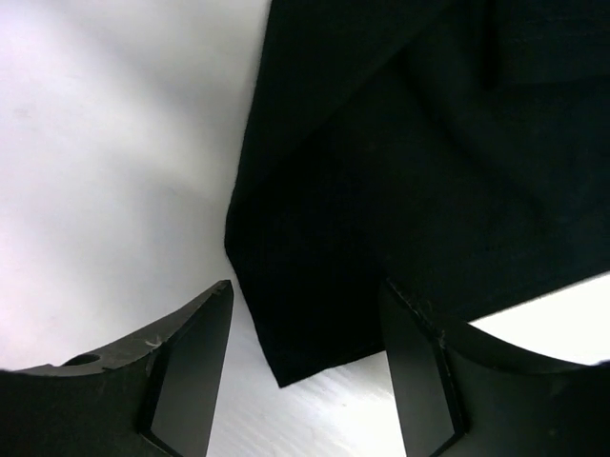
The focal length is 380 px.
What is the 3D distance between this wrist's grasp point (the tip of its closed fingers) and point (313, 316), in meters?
0.013

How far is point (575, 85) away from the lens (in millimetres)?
131

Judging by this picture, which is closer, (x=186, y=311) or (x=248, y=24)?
(x=186, y=311)

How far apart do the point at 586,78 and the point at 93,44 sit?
181mm

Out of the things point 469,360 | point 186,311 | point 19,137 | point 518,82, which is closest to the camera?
point 469,360

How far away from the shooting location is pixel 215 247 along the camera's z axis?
0.507ft

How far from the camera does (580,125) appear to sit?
0.134 metres

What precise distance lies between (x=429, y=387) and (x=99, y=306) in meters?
0.140

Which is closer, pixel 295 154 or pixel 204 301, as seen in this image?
pixel 204 301

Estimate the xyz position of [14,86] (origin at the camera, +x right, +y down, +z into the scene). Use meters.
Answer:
(-0.117, -0.057, 0.147)

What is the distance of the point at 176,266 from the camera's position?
0.157 metres

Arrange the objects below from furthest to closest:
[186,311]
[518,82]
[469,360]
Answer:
[518,82], [186,311], [469,360]

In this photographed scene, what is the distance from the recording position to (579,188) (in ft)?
0.448

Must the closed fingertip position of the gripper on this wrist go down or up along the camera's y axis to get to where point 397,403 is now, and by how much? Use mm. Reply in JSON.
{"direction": "down", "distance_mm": 34}

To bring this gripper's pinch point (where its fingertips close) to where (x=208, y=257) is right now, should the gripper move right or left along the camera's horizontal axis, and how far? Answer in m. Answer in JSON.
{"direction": "left", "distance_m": 0.040}

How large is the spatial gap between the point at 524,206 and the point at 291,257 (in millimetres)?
91

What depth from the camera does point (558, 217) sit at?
5.48 inches

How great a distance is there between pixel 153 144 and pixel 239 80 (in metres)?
0.042

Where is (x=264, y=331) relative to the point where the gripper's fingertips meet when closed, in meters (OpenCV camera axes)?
(-0.017, 0.019, 0.009)

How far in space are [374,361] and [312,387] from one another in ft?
0.097

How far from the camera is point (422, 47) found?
0.426ft

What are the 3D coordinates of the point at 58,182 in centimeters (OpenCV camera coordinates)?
(-10.4, -2.0, 15.3)

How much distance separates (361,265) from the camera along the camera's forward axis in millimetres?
148

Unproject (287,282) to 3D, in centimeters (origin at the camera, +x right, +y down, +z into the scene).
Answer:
(-0.9, 2.1, 15.2)

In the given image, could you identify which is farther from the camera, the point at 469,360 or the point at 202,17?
the point at 202,17

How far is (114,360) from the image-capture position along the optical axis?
0.073 m

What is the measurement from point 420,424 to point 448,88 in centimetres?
10.9
